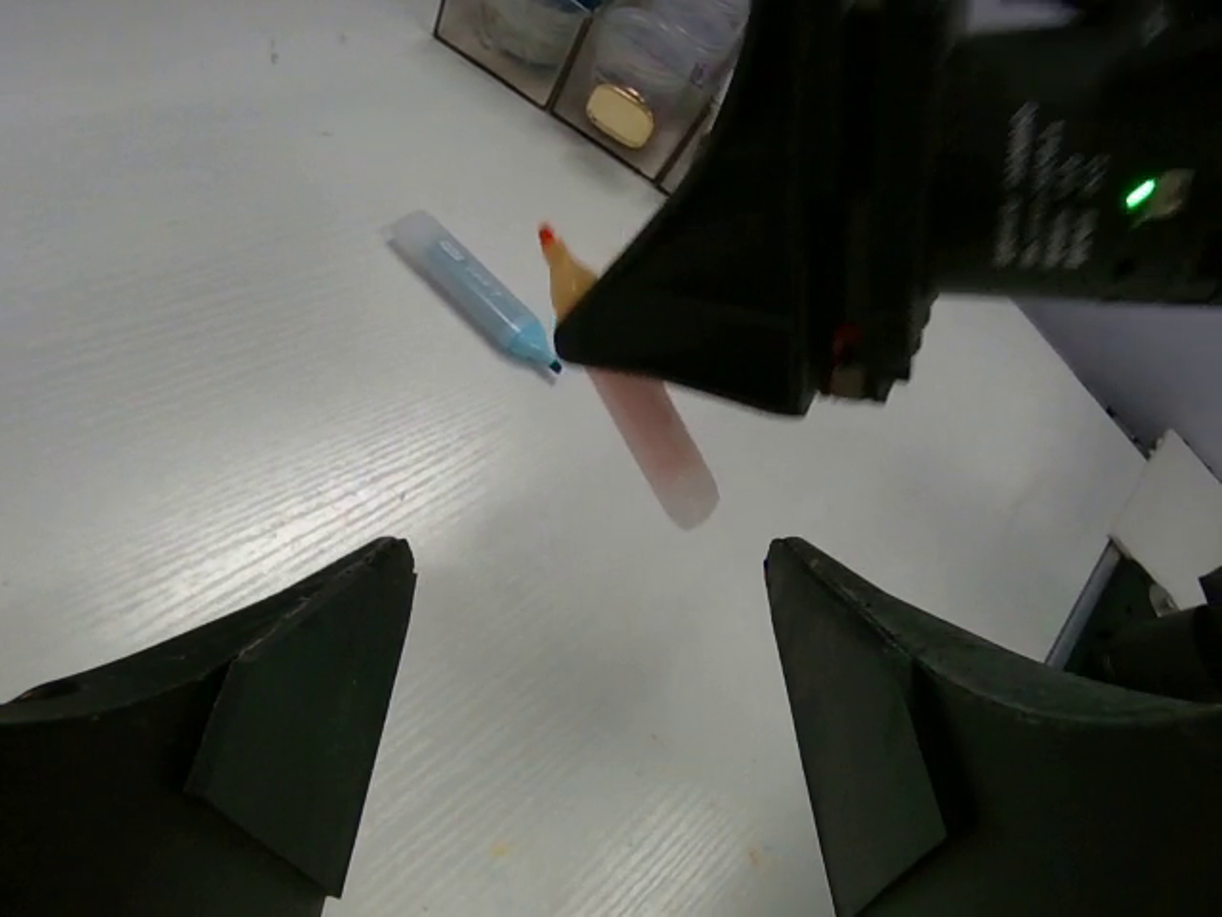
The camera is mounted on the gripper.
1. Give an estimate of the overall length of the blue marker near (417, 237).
That's around 10.2 centimetres.
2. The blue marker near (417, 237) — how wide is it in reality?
Looks like 2.2 centimetres.
